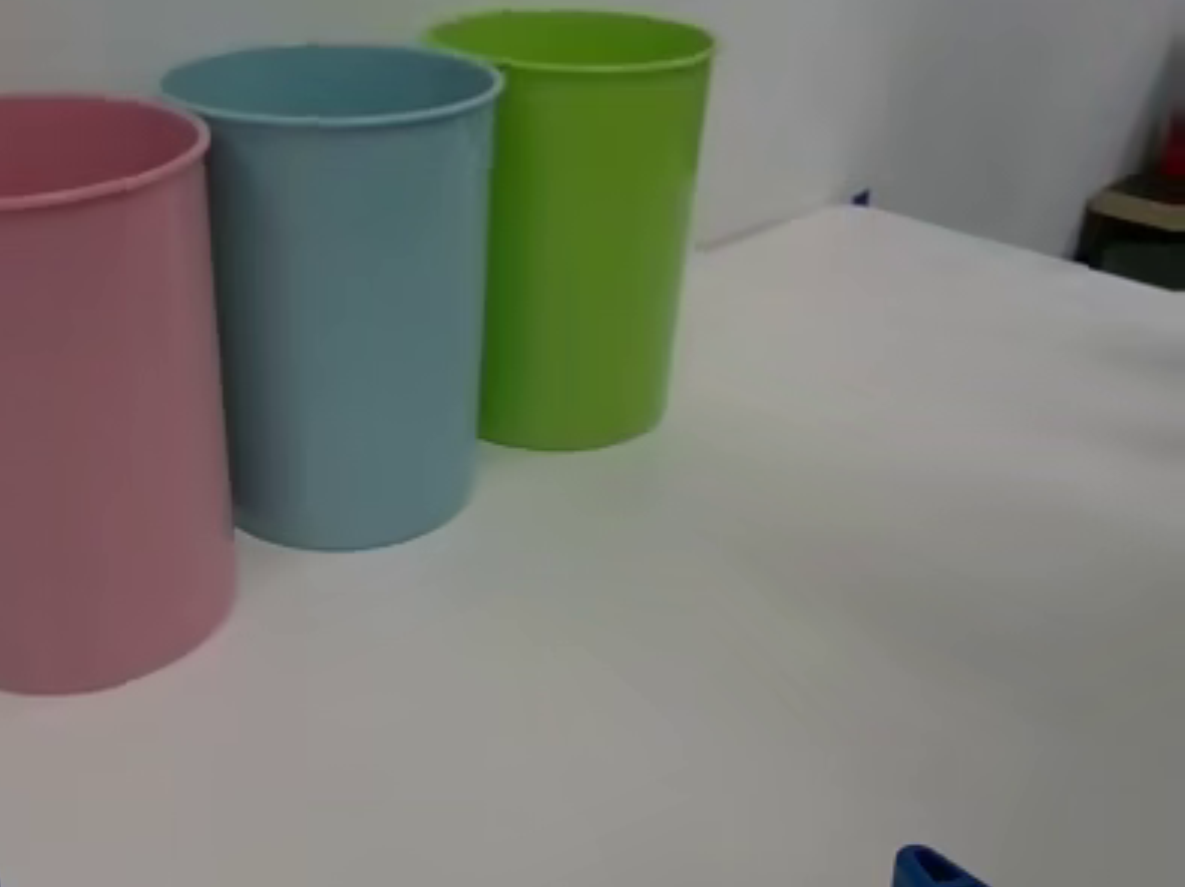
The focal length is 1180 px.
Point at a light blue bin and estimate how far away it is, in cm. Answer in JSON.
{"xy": [350, 230], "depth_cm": 53.0}
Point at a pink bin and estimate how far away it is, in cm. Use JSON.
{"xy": [28, 344], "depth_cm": 43.7}
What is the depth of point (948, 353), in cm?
85.8
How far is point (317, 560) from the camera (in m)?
0.623
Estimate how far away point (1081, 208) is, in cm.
158.4
